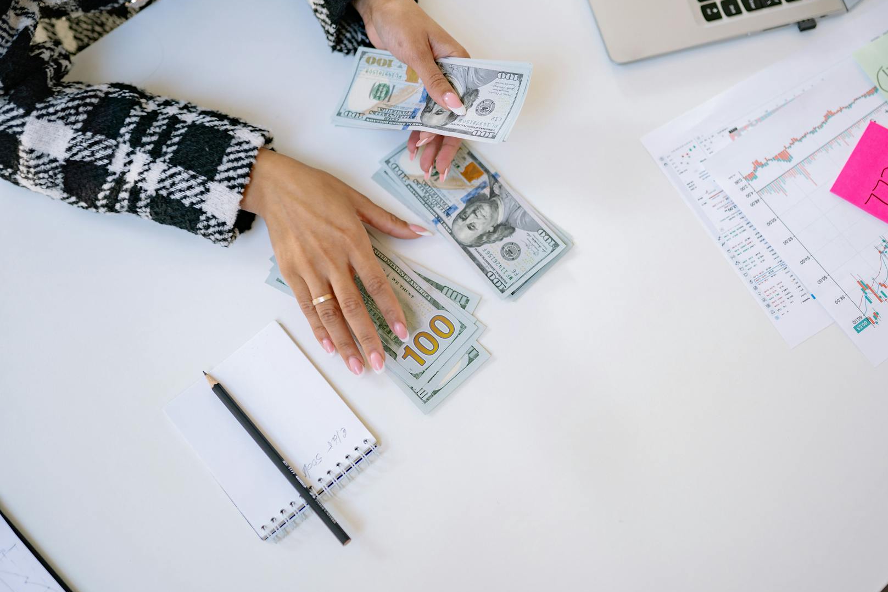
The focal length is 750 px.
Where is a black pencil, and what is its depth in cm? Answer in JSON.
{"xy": [275, 459], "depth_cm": 51.9}
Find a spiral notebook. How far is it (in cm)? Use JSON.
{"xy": [283, 425], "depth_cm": 53.6}
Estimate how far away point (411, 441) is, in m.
0.538
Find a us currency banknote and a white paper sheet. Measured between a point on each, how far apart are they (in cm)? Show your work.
Us currency banknote: pixel (426, 330), depth ≈ 55.7 cm
White paper sheet: pixel (726, 129), depth ≈ 61.3 cm
Offset in the image plane ≈ 28.7 cm
Depth offset = 61.3 - 55.7 = 5.6 cm
Total distance = sqrt(offset in the image plane^2 + depth offset^2) = sqrt(28.7^2 + 5.6^2) = 29.2 cm
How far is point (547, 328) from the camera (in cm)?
56.2
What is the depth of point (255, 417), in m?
0.537
